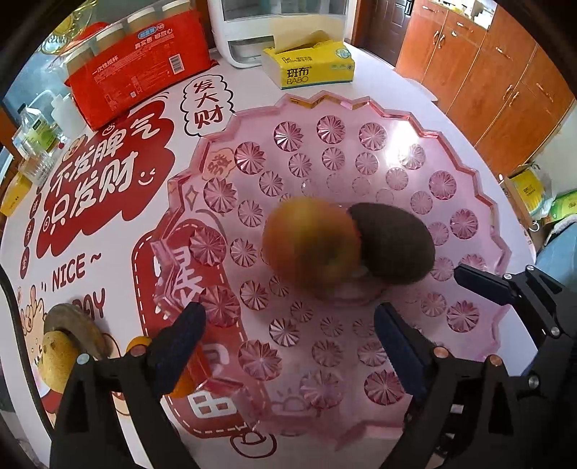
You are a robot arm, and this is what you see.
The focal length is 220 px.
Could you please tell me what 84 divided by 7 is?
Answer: 84 divided by 7 is 12.
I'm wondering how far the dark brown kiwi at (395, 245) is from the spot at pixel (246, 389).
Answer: 0.128 m
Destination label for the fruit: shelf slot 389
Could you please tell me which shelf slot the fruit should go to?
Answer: The fruit should go to shelf slot 389.
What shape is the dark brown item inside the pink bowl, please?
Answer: Oval
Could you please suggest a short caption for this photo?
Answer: Robot gripper over a pink fruit bowl
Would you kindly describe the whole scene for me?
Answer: A black gripper reaches over a table with a red and white patterned cover, where a translucent pink bowl holds a round orange-yellow fruit and a dark brown oval one. More fruit lies on the table to the left, with a red box and a yellow box towards the back. Wooden cabinets stand in the background on the right.
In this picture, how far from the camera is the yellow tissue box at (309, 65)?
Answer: 0.251 m
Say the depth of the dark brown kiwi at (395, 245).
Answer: 0.138 m
